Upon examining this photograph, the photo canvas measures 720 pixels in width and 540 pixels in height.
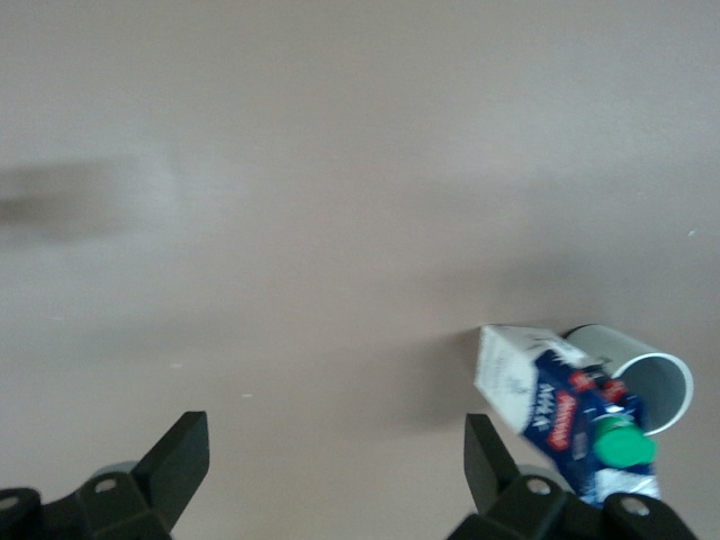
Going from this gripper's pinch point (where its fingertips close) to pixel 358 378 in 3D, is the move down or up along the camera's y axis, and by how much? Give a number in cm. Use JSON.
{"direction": "down", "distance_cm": 5.3}

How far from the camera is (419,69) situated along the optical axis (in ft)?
1.40

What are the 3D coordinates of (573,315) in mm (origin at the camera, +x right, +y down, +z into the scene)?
(234, 45, 485)

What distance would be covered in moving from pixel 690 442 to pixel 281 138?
0.59 meters

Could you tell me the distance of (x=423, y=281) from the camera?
0.47 meters

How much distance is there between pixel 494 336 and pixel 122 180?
408 mm

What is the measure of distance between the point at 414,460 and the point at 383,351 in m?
0.14

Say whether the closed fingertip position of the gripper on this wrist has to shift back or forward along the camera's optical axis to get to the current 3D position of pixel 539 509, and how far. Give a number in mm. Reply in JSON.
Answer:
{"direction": "back", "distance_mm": 68}

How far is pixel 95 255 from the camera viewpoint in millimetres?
442

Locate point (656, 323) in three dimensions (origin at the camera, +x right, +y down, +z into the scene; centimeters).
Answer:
(33.4, 5.5, 49.2)

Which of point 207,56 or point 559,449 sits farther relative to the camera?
point 207,56

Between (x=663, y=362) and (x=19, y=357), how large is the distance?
65.7cm

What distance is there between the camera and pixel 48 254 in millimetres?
439

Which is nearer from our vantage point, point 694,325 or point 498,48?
point 498,48

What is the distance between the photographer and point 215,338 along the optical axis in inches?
18.34

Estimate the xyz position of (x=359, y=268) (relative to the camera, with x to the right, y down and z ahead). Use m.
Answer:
(-0.004, -0.007, 0.460)

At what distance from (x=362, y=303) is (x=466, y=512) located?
295mm

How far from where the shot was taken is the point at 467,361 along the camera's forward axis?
1.601 ft

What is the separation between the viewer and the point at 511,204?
1.497 ft

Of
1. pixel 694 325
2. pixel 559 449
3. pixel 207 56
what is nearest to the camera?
pixel 559 449

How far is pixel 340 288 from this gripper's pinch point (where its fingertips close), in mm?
303

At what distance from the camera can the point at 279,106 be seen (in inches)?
16.71

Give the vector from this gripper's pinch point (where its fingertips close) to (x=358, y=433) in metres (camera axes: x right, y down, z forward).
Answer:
(0.004, 0.119, 0.333)

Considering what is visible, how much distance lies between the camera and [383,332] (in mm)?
475

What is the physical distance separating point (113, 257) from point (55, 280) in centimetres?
6.5

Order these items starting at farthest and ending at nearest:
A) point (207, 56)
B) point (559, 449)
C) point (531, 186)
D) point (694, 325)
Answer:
point (694, 325)
point (531, 186)
point (207, 56)
point (559, 449)

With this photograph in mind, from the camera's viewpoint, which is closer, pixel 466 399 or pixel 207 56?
pixel 207 56
